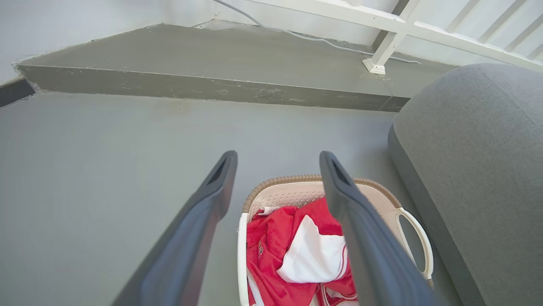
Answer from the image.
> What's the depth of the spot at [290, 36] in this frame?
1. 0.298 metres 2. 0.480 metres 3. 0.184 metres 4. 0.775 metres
4.
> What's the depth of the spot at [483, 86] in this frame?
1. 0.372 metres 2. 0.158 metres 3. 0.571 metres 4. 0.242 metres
1.
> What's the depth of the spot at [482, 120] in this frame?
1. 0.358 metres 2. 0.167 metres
1.
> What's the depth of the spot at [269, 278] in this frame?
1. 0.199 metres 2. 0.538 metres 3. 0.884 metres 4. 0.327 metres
4.
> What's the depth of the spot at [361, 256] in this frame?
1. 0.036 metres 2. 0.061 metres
2.
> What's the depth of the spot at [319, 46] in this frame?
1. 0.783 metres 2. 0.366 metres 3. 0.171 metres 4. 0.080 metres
1.
